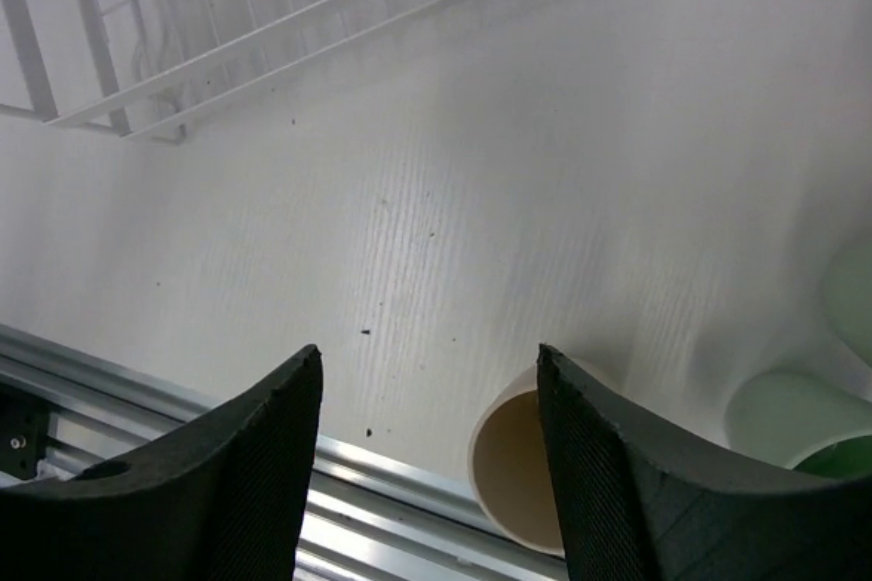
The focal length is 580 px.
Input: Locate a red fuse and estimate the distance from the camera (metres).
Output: I don't see a red fuse.
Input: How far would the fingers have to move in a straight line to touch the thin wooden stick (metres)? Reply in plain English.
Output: I can't tell, because I don't see any thin wooden stick.
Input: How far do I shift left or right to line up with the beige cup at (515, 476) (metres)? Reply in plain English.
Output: Roughly 0.042 m right.
